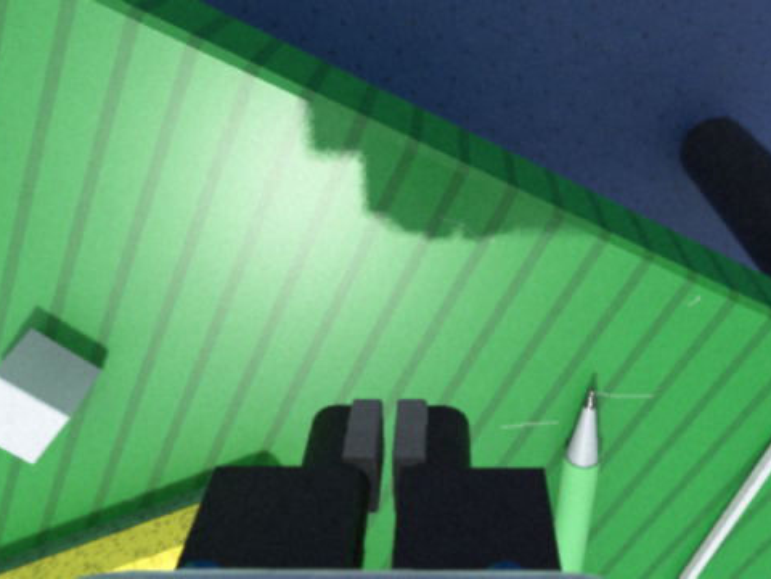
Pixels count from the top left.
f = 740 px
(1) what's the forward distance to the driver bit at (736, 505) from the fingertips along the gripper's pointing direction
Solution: 53 millimeters.
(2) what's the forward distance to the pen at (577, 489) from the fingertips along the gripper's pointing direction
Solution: 46 millimeters.
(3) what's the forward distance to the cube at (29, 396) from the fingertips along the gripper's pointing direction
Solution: 35 millimeters.
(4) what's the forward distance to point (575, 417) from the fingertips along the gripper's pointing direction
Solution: 55 millimeters.
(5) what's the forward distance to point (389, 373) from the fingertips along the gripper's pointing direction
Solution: 55 millimeters.
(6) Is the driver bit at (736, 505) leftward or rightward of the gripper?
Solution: Right.
